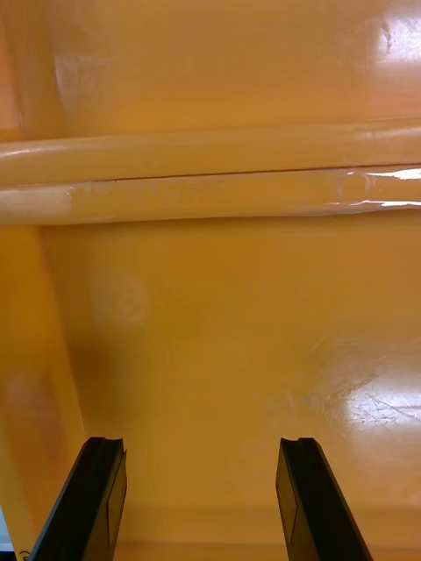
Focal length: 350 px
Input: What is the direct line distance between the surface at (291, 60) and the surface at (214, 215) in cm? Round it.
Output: 10 cm
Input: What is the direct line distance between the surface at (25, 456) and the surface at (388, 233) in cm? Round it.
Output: 23 cm
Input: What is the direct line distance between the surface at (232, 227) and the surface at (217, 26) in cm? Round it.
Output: 10 cm
